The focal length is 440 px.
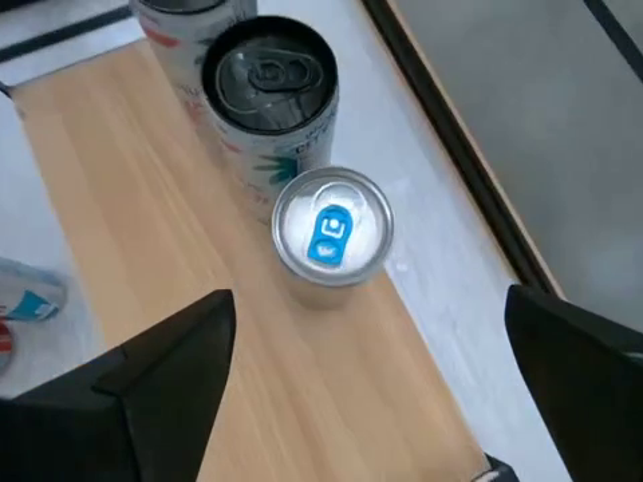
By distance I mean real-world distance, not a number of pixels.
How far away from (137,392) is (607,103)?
184.1cm

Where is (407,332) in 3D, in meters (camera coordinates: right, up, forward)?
(0.061, -0.065, 0.308)

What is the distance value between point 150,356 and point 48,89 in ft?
1.181

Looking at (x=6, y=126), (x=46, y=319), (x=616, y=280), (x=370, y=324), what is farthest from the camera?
(x=616, y=280)

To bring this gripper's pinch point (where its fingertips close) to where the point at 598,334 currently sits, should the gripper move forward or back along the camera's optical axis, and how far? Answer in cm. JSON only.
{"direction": "back", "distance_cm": 2.8}

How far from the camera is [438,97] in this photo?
0.511 m

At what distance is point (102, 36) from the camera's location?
476mm

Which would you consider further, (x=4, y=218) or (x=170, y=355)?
(x=4, y=218)

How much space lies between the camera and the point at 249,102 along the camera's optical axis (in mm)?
173

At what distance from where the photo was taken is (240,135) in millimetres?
170

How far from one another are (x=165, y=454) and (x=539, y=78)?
69.17 inches

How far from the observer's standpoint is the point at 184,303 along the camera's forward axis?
0.310 meters

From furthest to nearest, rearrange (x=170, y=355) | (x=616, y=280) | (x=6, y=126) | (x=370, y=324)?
(x=616, y=280) > (x=6, y=126) > (x=370, y=324) > (x=170, y=355)

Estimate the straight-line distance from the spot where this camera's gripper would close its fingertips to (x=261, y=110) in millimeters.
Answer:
101

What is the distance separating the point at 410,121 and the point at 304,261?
1.271 feet

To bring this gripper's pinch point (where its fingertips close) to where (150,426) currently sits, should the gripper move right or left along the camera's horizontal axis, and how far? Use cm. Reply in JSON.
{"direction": "left", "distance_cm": 3.8}

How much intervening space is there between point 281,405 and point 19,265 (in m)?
0.266

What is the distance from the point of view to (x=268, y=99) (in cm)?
17.4

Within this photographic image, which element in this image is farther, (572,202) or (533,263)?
(572,202)

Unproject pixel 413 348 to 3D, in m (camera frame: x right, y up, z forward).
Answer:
(0.065, -0.076, 0.305)

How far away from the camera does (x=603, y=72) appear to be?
152.6cm

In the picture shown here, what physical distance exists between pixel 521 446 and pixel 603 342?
424 millimetres

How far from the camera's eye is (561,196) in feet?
4.633

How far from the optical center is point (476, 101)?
4.870 ft

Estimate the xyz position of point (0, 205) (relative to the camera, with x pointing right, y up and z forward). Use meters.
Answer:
(-0.346, 0.038, 0.473)

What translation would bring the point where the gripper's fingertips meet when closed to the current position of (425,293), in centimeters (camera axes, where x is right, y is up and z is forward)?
(9.8, -3.8, 35.5)
